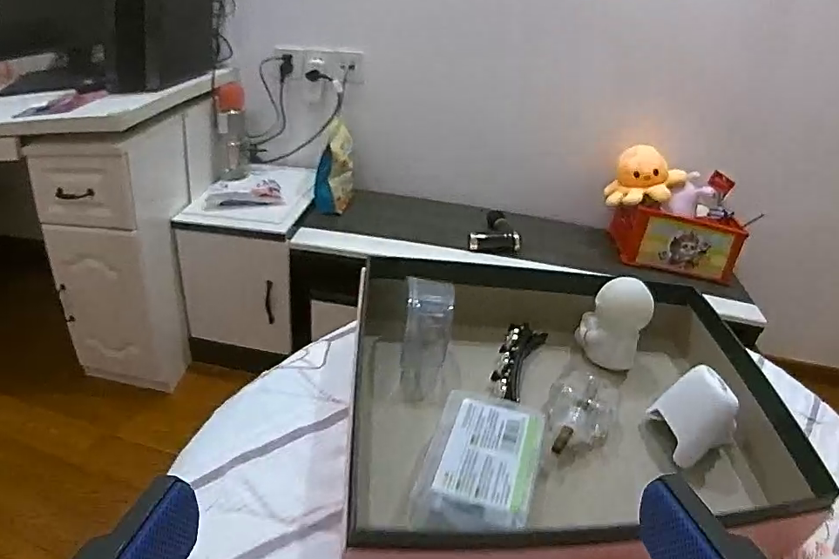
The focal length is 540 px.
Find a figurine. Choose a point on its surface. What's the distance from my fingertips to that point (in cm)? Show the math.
Where the fingertips would meet: at (413, 464), depth ≈ 13.1 cm
Figurine: at (608, 335), depth ≈ 38.5 cm
Ahead = object depth - fingertip depth = 38.5 - 13.1 = 25.4 cm
Right of the fingertips ≈ 14.6 cm
Down from the fingertips ≈ -2.7 cm
Distance = √(ahead² + right² + down²) = √(25.4² + 14.6² + (-2.7)²) = 29.4 cm
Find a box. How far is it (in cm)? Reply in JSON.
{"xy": [686, 245], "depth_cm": 121.4}
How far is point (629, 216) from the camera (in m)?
1.26
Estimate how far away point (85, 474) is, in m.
1.03
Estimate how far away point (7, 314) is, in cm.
143.7
